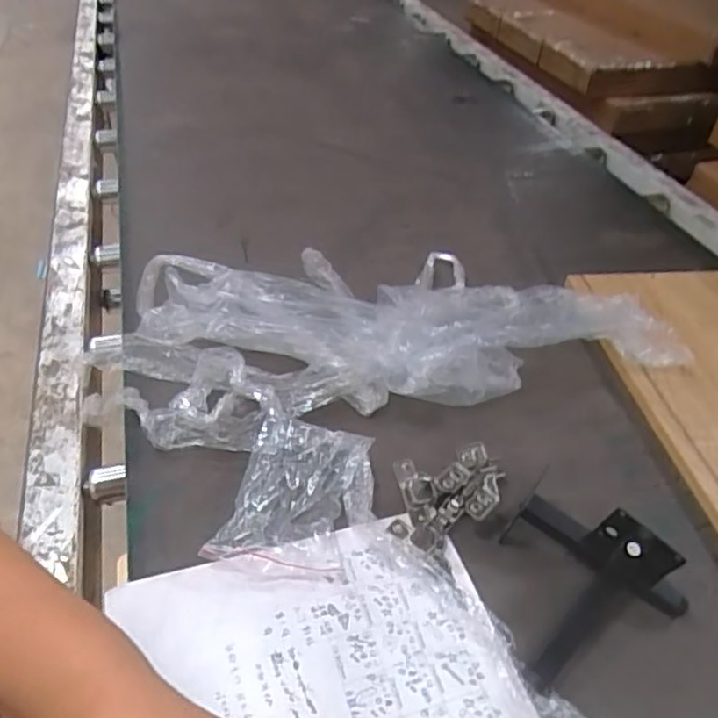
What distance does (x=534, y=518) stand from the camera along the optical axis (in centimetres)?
55.6

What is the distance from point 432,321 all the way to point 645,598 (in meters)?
0.338

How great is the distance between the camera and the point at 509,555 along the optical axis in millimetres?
562

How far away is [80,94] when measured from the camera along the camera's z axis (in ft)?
4.663

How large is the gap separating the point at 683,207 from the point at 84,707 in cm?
125.9

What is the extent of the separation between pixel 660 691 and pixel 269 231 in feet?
2.922

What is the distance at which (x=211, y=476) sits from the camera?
60.8 centimetres

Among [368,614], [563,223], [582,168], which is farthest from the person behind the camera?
[582,168]

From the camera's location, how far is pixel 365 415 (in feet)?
2.211

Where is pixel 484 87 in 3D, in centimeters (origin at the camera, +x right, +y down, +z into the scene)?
(33.5, -72.2, 169.4)

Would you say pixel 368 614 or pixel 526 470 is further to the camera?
pixel 526 470

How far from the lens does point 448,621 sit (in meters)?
0.506

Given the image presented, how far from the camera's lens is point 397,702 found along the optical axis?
1.496ft

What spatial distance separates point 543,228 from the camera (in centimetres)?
104.7

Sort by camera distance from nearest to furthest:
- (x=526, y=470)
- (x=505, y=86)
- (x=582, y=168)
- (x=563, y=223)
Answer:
(x=526, y=470), (x=563, y=223), (x=582, y=168), (x=505, y=86)

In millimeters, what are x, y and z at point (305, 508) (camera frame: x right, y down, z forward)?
(-48, 133, 568)

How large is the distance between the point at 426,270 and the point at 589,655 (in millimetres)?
550

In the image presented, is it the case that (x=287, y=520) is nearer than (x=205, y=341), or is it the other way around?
(x=287, y=520)

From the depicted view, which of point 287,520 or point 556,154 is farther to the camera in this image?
point 556,154

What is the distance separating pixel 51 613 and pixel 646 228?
3.498ft

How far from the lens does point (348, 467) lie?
0.593 meters

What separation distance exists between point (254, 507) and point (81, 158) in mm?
866

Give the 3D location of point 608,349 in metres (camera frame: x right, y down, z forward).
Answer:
(0.301, -0.011, 0.770)
